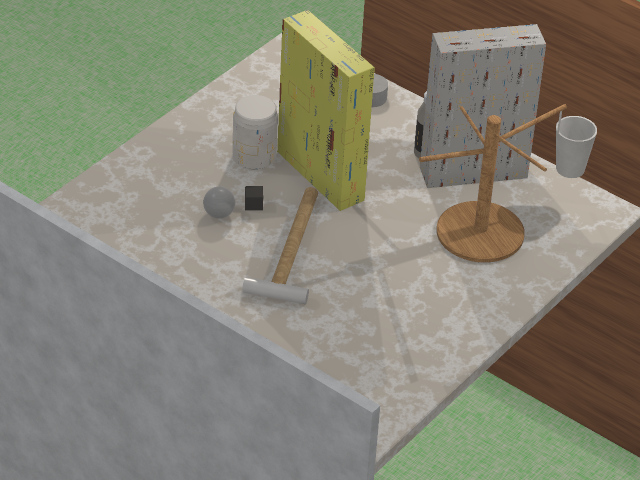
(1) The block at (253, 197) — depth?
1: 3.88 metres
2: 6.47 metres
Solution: 1
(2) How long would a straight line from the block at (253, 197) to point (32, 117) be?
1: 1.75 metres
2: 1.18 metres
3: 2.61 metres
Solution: 1
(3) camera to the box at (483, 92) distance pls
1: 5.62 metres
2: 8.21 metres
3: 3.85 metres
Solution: 3
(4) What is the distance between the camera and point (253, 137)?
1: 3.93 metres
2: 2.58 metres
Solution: 1
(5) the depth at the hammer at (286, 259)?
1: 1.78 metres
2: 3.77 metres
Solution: 2
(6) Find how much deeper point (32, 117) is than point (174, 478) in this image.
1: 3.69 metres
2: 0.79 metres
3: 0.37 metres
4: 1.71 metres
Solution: 4
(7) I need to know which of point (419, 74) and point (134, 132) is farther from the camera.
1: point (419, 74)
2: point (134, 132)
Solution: 2
